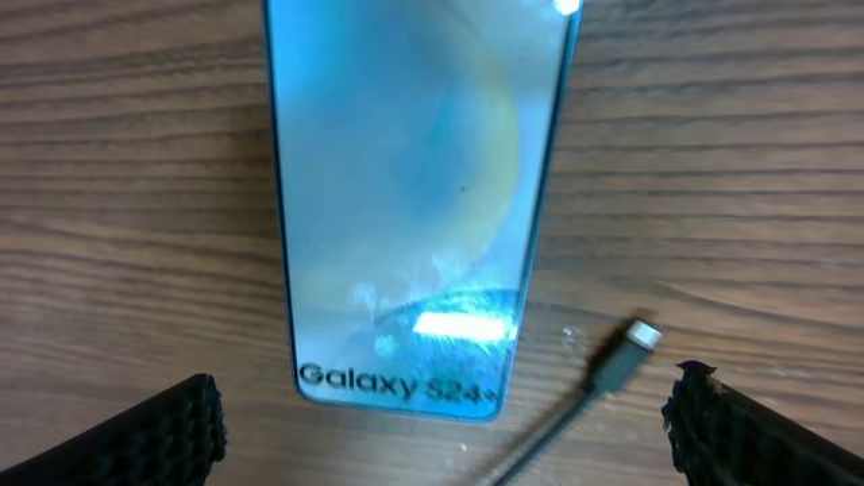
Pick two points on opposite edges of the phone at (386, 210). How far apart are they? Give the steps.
Real size ≈ 7.3 cm
Edges: (280, 210), (540, 210)
Apparent size = 540 − 280 = 260 px
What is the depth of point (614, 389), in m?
0.149
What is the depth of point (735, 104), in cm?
11.4
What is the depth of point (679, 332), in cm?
14.5
